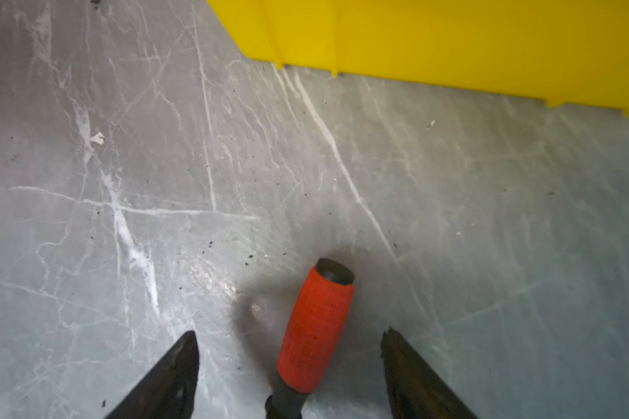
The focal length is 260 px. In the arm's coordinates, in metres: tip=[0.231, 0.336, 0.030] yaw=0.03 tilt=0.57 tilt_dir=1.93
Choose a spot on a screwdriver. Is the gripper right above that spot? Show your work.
Screwdriver: at (315, 327)
Going straight down, the gripper lands at: (290, 345)
Gap right in the picture ≈ 0.009 m
Gap up in the picture ≈ 0.007 m
Picture right, in the arm's axes = (cos(yaw), sin(yaw)) = (cos(0.03), sin(0.03)) = (1.000, 0.030)
Picture up, in the arm's axes = (-sin(yaw), cos(yaw)) = (-0.030, 1.000)
Move = gap right × picture right + gap up × picture up = 0.009 × (1.000, 0.030) + 0.007 × (-0.030, 1.000) = (0.009, 0.007) m
Target = tip + move = (0.231, 0.336) + (0.009, 0.007) = (0.240, 0.343) m
Distance to move = √(0.009² + 0.007²) = 0.011 m
Lined up (within 0.02 m)? 0.011 < 0.02, so yes
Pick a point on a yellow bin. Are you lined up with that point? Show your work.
Yellow bin: at (451, 20)
Going straight down, the gripper lands at: (290, 345)
Gap right in the picture ≈ 0.048 m
Gap up in the picture ≈ 0.090 m
Picture right, in the arm's axes = (cos(yaw), sin(yaw)) = (cos(0.03), sin(0.03)) = (1.000, 0.030)
Picture up, in the arm's axes = (-sin(yaw), cos(yaw)) = (-0.030, 1.000)
Move = gap right × picture right + gap up × picture up = 0.048 × (1.000, 0.030) + 0.090 × (-0.030, 1.000) = (0.045, 0.091) m
Target = tip + move = (0.231, 0.336) + (0.045, 0.091) = (0.276, 0.427) m
Distance to move = √(0.045² + 0.091²) = 0.102 m
Lined up (within 0.02 m)? 0.102 ≥ 0.02, so no
